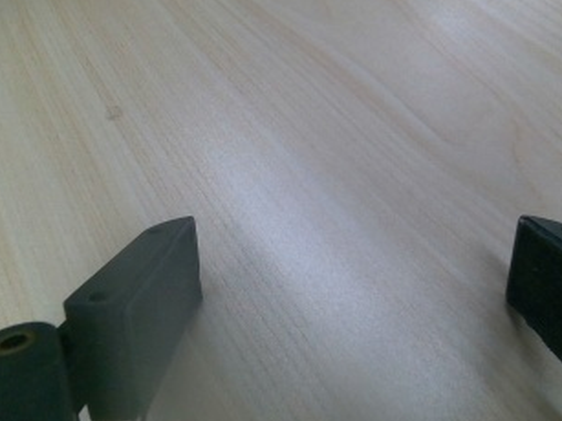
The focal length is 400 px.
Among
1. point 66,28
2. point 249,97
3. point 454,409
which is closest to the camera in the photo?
point 454,409

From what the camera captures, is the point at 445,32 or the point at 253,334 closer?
the point at 253,334

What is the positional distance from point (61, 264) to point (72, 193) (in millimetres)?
23

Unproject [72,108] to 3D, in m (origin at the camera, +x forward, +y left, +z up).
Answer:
(0.144, 0.071, 0.035)

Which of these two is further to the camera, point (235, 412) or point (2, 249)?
point (2, 249)

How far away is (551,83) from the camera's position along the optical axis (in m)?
0.13

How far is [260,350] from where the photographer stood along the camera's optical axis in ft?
0.32

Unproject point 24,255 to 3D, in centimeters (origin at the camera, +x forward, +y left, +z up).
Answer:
(11.7, 7.1, -1.3)

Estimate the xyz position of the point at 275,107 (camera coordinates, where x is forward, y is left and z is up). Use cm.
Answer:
(13.6, 0.2, 3.5)

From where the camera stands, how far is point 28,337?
0.203 ft

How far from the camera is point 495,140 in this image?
0.12 m

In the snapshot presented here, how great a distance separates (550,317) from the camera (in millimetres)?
71

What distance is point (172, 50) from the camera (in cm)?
15.5

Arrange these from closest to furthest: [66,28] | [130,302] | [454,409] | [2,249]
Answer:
[130,302]
[454,409]
[2,249]
[66,28]

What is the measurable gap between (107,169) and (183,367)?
6.7cm

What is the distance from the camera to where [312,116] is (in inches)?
5.22

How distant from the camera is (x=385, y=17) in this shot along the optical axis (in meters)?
0.15

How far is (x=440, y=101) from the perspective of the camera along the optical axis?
0.13 metres

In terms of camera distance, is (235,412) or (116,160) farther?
(116,160)

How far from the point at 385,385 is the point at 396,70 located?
105 mm

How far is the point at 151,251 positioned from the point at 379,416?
6.2 cm

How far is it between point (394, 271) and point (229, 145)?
6.5 centimetres

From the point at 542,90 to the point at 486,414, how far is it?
10.8 cm
